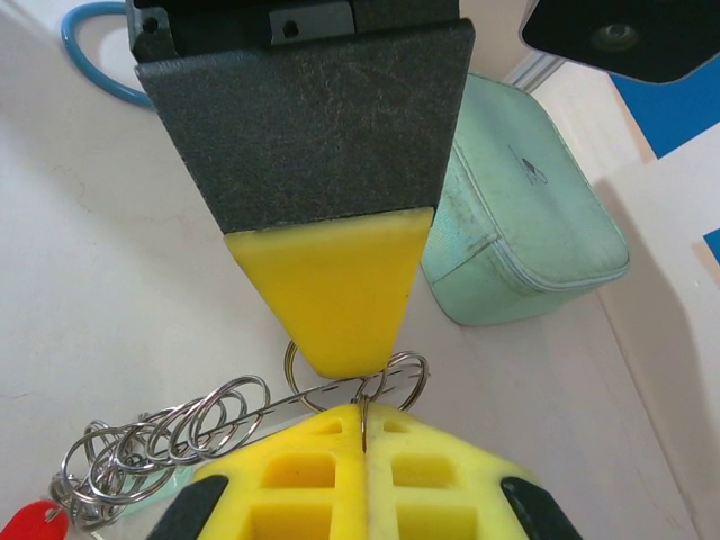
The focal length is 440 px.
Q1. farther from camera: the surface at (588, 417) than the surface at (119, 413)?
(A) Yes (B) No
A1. (A) Yes

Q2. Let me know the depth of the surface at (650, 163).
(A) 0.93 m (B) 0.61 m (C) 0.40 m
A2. (B) 0.61 m

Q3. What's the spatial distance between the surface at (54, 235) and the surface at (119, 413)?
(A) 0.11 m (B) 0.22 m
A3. (A) 0.11 m

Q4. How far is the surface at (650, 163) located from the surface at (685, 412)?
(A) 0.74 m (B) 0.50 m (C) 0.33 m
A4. (C) 0.33 m

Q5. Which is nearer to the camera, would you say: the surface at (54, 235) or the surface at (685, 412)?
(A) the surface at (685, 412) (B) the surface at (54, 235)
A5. (B) the surface at (54, 235)

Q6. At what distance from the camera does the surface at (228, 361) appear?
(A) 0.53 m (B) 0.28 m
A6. (B) 0.28 m

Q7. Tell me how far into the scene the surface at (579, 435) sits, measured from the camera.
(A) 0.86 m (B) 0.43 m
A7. (B) 0.43 m

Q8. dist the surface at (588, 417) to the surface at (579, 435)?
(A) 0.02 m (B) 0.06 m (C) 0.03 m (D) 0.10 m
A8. (C) 0.03 m

